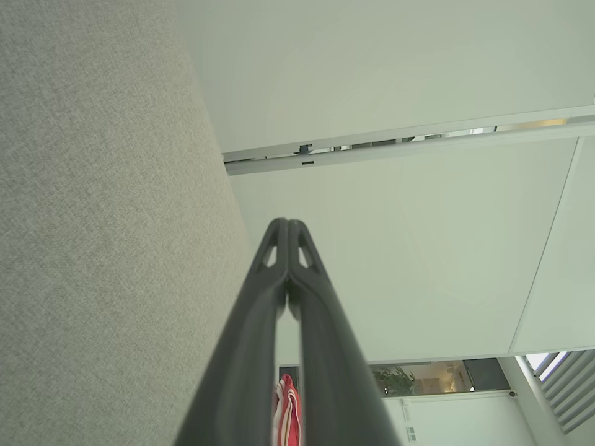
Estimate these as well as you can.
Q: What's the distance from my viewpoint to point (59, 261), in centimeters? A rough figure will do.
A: 16 centimeters.
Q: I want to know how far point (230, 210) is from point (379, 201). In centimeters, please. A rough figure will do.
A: 61 centimeters.
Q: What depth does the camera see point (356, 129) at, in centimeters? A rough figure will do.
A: 82 centimeters.
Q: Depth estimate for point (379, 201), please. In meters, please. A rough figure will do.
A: 0.96 meters.
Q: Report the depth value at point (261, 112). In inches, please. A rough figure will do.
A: 31 inches.
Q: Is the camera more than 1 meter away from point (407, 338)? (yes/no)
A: Yes.
